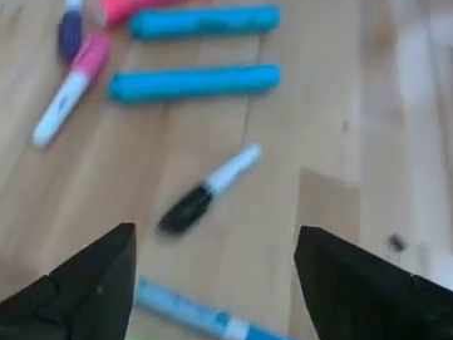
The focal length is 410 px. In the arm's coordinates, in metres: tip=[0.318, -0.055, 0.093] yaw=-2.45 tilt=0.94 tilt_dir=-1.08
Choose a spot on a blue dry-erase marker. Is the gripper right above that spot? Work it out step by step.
Blue dry-erase marker: at (158, 300)
Going straight down, the gripper lands at: (148, 325)
Error right in the image ≈ 0.003 m
Error up in the image ≈ 0.010 m
Image right, in the arm's axes = (cos(yaw), sin(yaw)) = (cos(-2.45), sin(-2.45)) = (-0.770, -0.638)
Image up, in the arm's axes = (-sin(yaw), cos(yaw)) = (0.638, -0.770)
Move = error right × image right + error up × image up = 0.003 × (-0.770, -0.638) + 0.010 × (0.638, -0.770) = (0.004, -0.010) m
Target = tip + move = (0.318, -0.055) + (0.004, -0.010) = (0.322, -0.065) m
Distance to move = √(0.004² + (-0.010)²) = 0.011 m
Lined up (within 0.02 m)? 0.011 < 0.02, so yes
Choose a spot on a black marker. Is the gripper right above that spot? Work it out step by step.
Black marker: at (188, 208)
Going straight down, the gripper lands at: (148, 325)
Error right in the image ≈ 0.018 m
Error up in the image ≈ 0.059 m
Image right, in the arm's axes = (cos(yaw), sin(yaw)) = (cos(-2.45), sin(-2.45)) = (-0.770, -0.638)
Image up, in the arm's axes = (-sin(yaw), cos(yaw)) = (0.638, -0.770)
Move = error right × image right + error up × image up = 0.018 × (-0.770, -0.638) + 0.059 × (0.638, -0.770) = (0.024, -0.057) m
Target = tip + move = (0.318, -0.055) + (0.024, -0.057) = (0.342, -0.112) m
Distance to move = √(0.024² + (-0.057)²) = 0.062 m
Lined up (within 0.02 m)? 0.062 ≥ 0.02, so no
